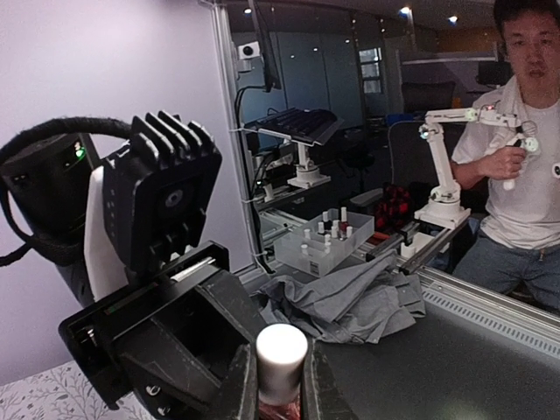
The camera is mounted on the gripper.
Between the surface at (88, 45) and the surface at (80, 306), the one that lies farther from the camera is the surface at (80, 306).
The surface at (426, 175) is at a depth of 139.1 cm.
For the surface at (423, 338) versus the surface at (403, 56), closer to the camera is the surface at (423, 338).
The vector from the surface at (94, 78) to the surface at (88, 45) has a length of 7.5 cm.
